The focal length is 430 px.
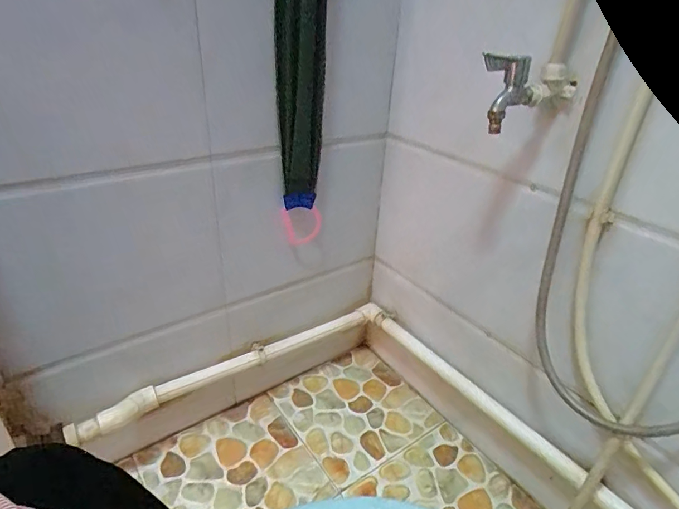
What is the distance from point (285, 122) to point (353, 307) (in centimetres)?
52.7

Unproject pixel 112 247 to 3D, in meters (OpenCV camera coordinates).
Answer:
(-0.361, -0.011, 0.686)

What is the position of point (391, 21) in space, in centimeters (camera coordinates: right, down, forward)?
(8.7, -39.5, 72.9)

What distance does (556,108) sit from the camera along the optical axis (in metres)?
0.577

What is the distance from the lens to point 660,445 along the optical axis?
23.37 inches

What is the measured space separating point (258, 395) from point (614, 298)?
0.780 metres

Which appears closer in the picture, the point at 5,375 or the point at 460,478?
the point at 5,375

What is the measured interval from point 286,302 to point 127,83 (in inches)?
22.69

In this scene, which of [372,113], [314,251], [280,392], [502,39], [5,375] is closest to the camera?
[5,375]

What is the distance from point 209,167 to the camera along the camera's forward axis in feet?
2.269

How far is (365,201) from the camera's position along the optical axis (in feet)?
3.086

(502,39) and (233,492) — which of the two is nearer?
(502,39)

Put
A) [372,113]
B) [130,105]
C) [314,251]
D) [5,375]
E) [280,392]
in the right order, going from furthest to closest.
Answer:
1. [280,392]
2. [314,251]
3. [372,113]
4. [5,375]
5. [130,105]

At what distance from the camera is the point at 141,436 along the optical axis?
2.985 ft

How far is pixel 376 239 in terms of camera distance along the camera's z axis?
1.017 m

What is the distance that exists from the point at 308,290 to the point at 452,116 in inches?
18.75

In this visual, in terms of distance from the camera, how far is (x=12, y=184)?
53.9cm

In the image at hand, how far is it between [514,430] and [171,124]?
84.8cm

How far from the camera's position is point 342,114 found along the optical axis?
781 mm

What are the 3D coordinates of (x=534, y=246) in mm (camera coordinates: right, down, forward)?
(305, -13, 672)

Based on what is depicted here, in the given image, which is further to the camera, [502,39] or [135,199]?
[502,39]

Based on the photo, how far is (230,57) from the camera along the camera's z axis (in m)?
0.635

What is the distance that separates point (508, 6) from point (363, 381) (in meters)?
0.863
